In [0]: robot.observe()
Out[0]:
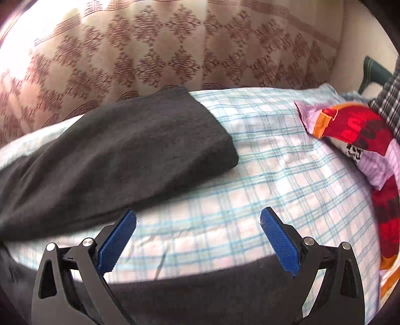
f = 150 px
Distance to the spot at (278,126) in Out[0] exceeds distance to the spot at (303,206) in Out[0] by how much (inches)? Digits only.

2.7

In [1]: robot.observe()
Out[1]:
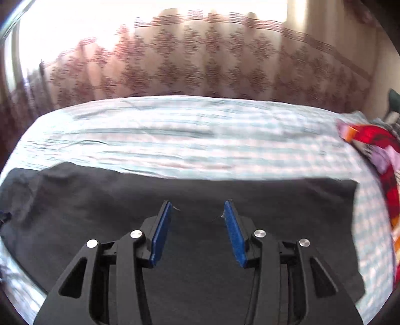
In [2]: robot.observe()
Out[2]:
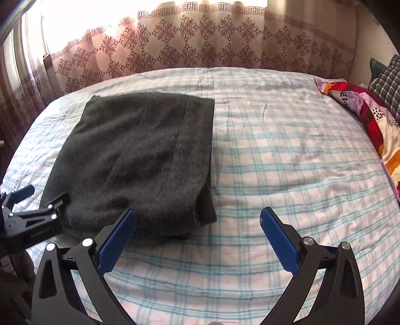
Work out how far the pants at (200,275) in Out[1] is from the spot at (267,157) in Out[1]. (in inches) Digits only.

8.6

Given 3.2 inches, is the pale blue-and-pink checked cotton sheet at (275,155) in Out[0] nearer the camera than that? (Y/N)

N

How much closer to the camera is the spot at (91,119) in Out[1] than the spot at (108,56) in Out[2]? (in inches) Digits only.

8.2

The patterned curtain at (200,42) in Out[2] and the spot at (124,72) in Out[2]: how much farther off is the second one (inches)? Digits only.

3.6

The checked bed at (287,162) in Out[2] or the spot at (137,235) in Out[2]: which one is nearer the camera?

spot at (137,235) in Out[2]

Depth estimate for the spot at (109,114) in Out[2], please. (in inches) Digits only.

8.7

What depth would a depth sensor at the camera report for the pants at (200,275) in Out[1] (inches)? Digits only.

5.3

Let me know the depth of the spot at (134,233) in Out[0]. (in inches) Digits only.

5.5

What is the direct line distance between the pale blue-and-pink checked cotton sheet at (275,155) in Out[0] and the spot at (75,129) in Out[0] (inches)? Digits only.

12.4

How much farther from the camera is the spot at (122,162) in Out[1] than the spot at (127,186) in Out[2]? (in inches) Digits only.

4.4

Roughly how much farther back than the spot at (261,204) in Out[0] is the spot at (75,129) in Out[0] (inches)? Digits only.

1.2

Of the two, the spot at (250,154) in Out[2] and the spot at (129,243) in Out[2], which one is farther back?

spot at (250,154) in Out[2]

